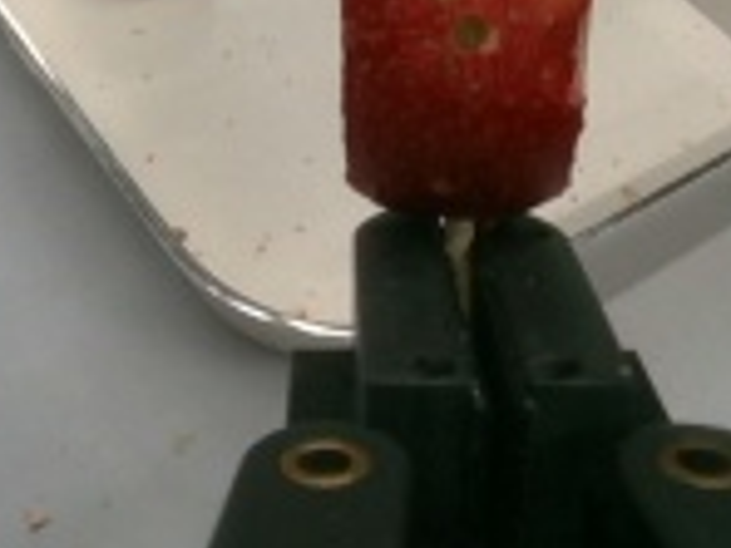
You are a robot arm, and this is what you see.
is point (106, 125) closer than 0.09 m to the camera No
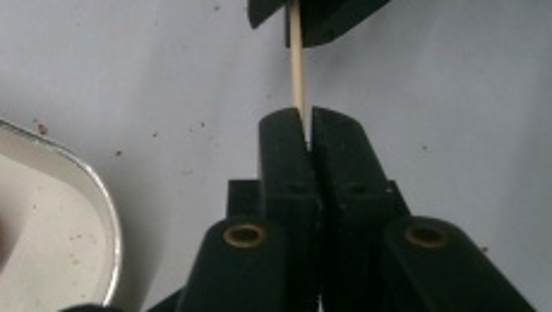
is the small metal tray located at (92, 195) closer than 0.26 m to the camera Yes
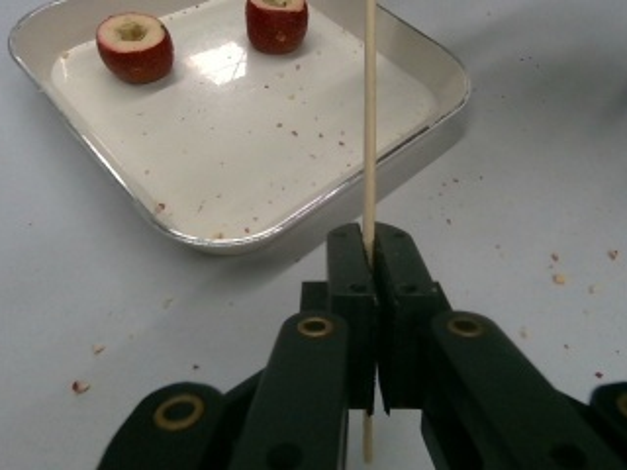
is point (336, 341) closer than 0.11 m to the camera Yes
